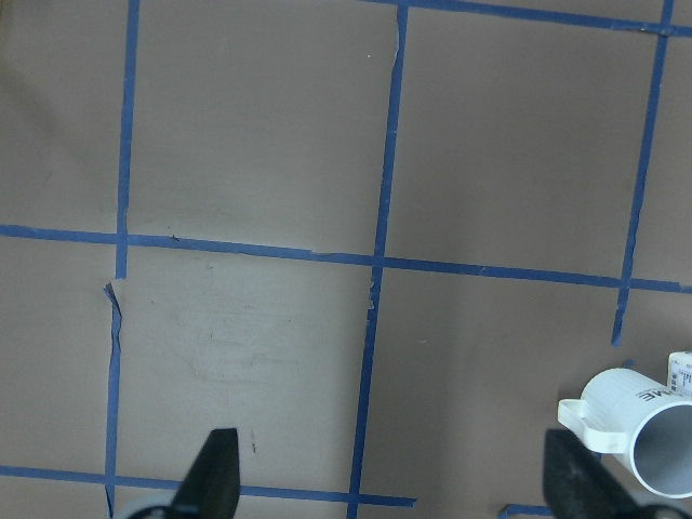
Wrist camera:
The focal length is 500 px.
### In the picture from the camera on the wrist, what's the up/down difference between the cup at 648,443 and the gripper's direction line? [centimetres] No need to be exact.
Offset is 15 cm down.

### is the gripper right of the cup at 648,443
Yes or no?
no

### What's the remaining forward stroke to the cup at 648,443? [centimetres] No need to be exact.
29 cm or so.

